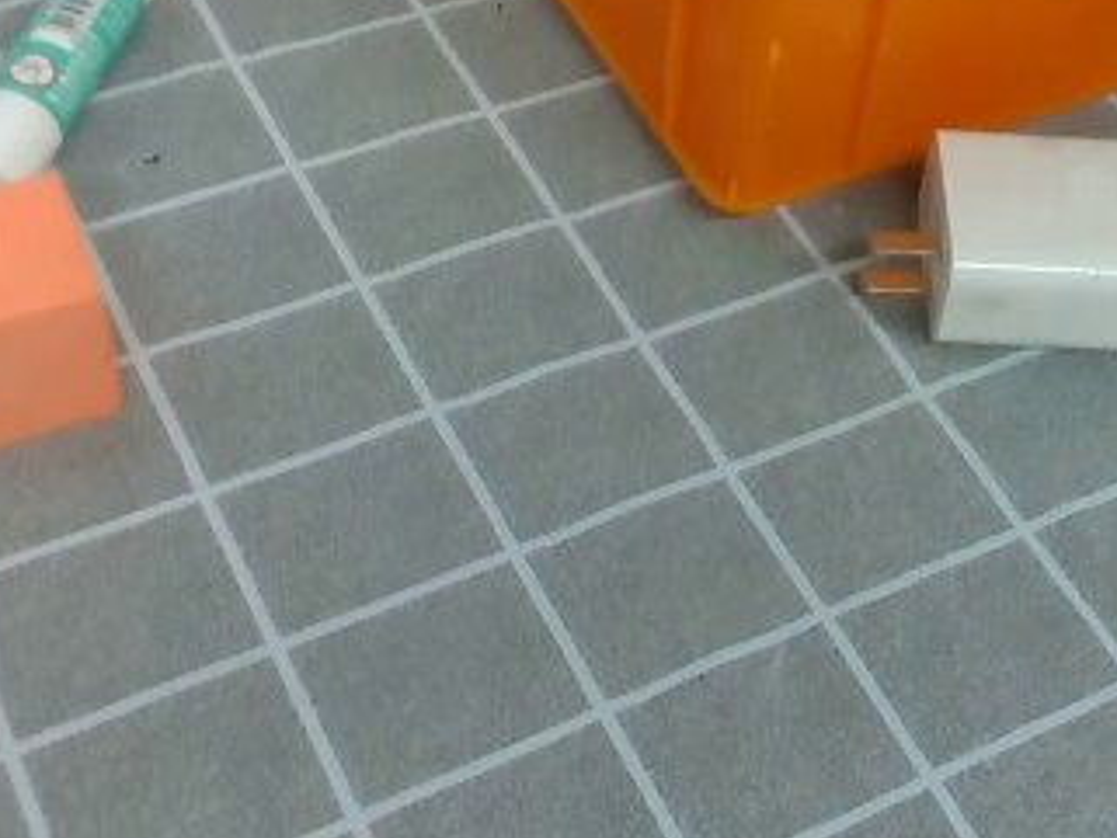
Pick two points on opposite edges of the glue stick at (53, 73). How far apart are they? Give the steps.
Actual size: about 2.0 cm
Edges: (12, 45), (87, 96)
Size in the image = sqrt((87 - 12)^2 + (96 - 45)^2) = 91 px
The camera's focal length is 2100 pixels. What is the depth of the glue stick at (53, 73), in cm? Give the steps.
Distance from the camera = focal length * actual size / size in the image = 2100 * 2.0 / 91 = 46.2 cm
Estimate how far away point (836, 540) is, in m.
0.437
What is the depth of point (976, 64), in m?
0.507
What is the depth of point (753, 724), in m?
0.405
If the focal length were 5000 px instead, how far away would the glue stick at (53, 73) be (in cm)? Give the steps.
Distance from the camera = focal length * actual size / size in the image = 5000 * 2.0 / 91 = 109.9 cm
